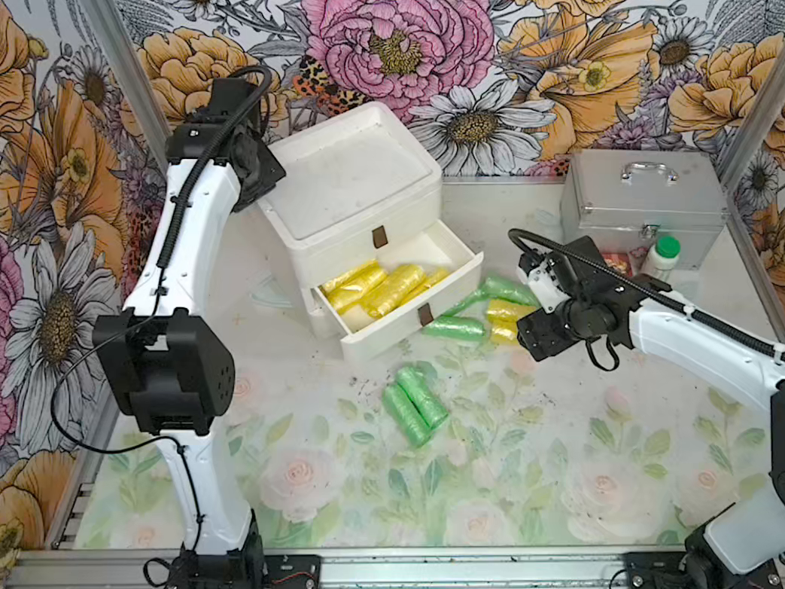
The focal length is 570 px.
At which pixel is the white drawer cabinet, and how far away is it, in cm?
(369, 184), 89.4 cm
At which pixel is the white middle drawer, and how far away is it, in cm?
(360, 306), 91.9 cm
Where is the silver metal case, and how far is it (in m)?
(609, 209), 1.002 m
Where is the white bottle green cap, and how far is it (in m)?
(664, 255), 1.000 m
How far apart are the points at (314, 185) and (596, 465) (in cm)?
60.4
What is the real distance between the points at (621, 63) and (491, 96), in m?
0.246
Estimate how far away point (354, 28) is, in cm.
100.7
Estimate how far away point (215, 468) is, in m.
0.586
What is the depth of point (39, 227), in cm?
82.7
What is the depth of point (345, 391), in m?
0.934
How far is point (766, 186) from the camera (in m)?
1.144
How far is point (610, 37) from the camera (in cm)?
101.9
